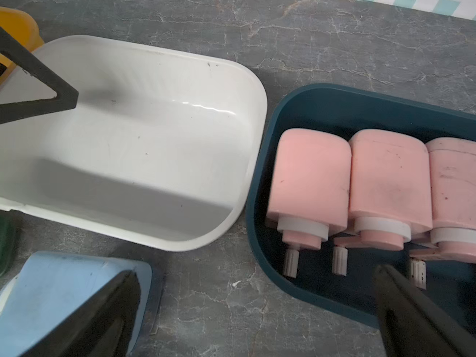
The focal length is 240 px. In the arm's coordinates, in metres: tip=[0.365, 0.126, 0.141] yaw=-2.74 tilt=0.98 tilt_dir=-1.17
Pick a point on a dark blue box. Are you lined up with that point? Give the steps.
Dark blue box: pixel (317, 105)
Spot straight below the gripper: (255, 294)
Gap right in the picture ≈ 0.060 m
Gap up in the picture ≈ 0.148 m
Picture right, in the arm's axes = (cos(yaw), sin(yaw)) = (cos(-2.74), sin(-2.74)) = (-0.920, -0.391)
Picture up, in the arm's axes = (-sin(yaw), cos(yaw)) = (0.391, -0.920)
Move = gap right × picture right + gap up × picture up = 0.060 × (-0.920, -0.391) + 0.148 × (0.391, -0.920) = (0.003, -0.160) m
Target = tip + move = (0.365, 0.126) + (0.003, -0.160) = (0.368, -0.034) m
Length of the move = √(0.003² + (-0.160)²) = 0.160 m
Lined up (within 0.02 m)? 0.160 ≥ 0.02, so no
